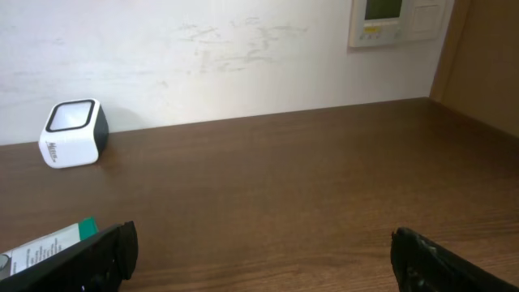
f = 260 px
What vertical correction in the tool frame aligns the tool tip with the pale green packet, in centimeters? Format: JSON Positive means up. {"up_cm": -15.8}
